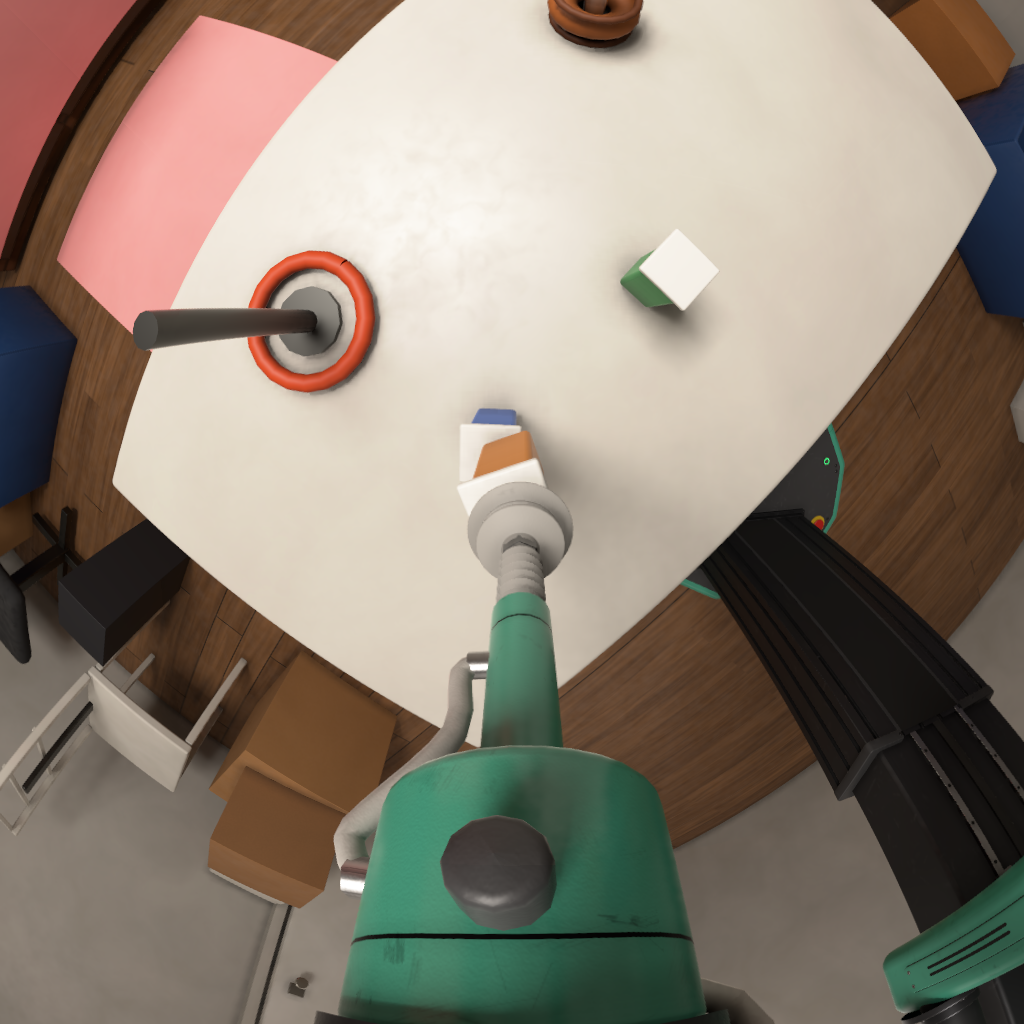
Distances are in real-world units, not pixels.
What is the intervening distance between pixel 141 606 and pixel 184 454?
1.083 m

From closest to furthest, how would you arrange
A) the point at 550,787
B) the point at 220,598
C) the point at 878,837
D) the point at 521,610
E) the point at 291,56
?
the point at 550,787
the point at 521,610
the point at 878,837
the point at 291,56
the point at 220,598

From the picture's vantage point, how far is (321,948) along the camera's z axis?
115.0 cm

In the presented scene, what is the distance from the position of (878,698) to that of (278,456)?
78.2 cm

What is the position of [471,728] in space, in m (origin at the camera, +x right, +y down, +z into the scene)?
(-0.056, 0.298, 0.569)

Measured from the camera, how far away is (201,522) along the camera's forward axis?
17.95 inches

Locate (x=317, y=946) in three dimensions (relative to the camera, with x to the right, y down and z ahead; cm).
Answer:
(-83.2, 186.0, 114.8)

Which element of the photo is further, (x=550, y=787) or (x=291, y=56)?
(x=291, y=56)

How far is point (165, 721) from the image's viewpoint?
1587 millimetres

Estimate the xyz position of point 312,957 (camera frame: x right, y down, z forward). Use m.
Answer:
(-0.841, 1.878, 1.088)

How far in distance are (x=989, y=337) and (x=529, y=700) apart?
2113 mm

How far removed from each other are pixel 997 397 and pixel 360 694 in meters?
2.794

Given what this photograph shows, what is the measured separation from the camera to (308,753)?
115.7 centimetres

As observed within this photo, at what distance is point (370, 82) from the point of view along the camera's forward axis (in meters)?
0.275

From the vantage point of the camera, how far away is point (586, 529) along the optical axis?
0.450 m

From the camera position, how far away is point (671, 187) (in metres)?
0.318

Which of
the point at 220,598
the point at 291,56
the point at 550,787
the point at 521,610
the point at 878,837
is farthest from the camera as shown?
the point at 220,598

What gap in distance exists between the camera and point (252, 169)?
305 mm

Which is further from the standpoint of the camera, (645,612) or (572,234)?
(645,612)

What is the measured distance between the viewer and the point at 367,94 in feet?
0.921

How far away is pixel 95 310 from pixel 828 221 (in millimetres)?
1915

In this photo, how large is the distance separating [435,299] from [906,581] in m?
1.972

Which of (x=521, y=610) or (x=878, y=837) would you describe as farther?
(x=878, y=837)
